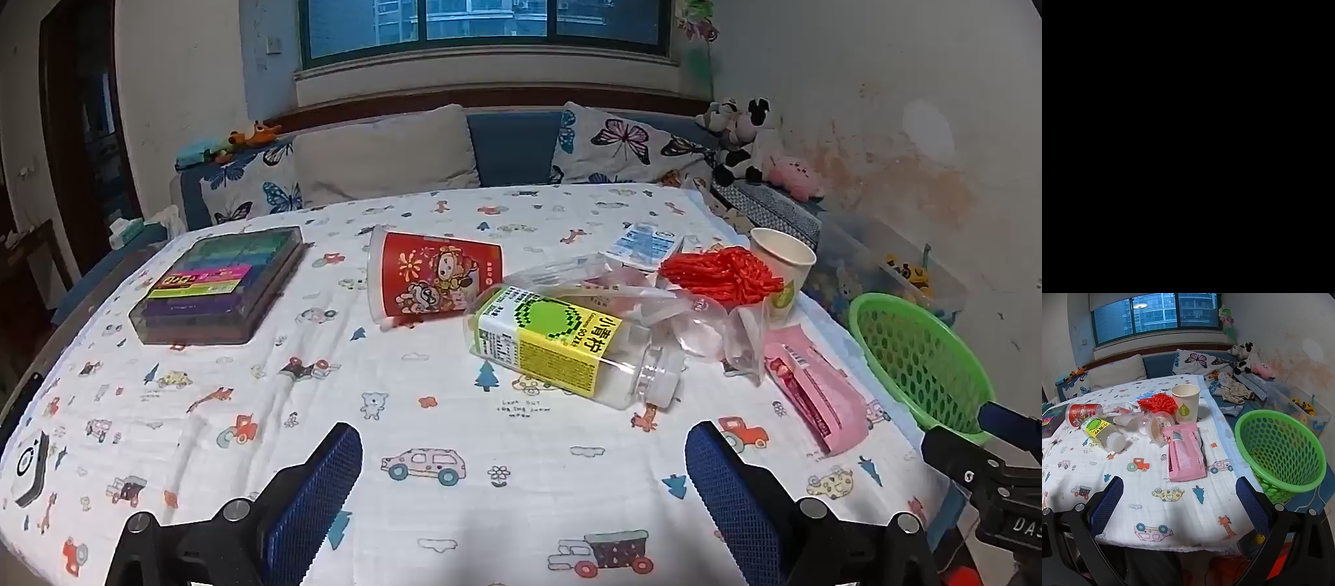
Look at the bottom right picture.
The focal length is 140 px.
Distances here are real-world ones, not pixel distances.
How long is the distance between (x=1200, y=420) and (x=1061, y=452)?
16.13 inches

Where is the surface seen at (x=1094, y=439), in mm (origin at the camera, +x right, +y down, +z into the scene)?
(-219, 0, 271)

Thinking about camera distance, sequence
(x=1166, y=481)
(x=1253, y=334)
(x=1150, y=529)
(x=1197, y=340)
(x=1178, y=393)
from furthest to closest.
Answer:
1. (x=1197, y=340)
2. (x=1253, y=334)
3. (x=1178, y=393)
4. (x=1166, y=481)
5. (x=1150, y=529)

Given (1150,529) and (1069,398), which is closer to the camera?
(1150,529)

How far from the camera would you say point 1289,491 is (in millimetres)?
185

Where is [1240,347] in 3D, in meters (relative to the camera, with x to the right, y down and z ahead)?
(0.569, -0.969, 1.165)

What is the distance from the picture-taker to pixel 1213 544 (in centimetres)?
15.0

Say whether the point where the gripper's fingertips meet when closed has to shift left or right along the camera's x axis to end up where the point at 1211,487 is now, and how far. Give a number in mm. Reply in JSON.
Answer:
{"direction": "right", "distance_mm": 44}

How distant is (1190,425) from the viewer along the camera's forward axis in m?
0.308

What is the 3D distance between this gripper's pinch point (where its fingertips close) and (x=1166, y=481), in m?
0.105

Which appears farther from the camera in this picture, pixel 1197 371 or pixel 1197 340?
pixel 1197 340

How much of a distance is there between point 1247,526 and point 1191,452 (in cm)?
15.4

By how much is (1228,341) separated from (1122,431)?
2.153 m

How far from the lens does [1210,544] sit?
0.150 m

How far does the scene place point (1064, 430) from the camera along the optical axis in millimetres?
358

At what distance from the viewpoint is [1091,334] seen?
1.276 m

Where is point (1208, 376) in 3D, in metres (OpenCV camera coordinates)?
(0.194, -0.577, 1.185)

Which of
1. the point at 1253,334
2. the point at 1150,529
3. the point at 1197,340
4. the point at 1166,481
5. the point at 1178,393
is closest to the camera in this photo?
the point at 1150,529

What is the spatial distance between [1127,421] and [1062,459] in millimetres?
221

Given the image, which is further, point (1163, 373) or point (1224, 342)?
point (1224, 342)

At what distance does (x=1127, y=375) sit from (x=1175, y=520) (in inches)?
50.91

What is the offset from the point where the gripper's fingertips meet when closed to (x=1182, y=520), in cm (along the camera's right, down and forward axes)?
(0.0, 7.9, 4.4)

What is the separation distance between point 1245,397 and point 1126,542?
1208 millimetres

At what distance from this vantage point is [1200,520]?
17.3 cm

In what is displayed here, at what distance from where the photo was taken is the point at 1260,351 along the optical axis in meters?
1.072

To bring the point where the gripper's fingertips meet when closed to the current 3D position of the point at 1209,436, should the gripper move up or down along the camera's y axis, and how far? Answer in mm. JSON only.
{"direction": "up", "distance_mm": 41}

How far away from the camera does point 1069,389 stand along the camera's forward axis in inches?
41.23
